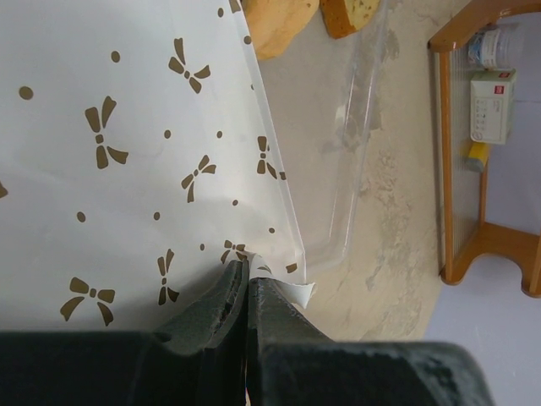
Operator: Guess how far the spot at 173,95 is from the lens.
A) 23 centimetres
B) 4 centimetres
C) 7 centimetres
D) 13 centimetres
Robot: D)
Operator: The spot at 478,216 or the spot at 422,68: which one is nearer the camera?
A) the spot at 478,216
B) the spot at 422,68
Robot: B)
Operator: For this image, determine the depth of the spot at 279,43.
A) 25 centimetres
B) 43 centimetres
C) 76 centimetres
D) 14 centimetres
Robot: A)
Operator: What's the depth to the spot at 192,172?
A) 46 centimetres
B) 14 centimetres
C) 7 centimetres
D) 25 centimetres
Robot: B)
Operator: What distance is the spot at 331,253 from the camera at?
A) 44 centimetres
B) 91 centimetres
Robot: A)
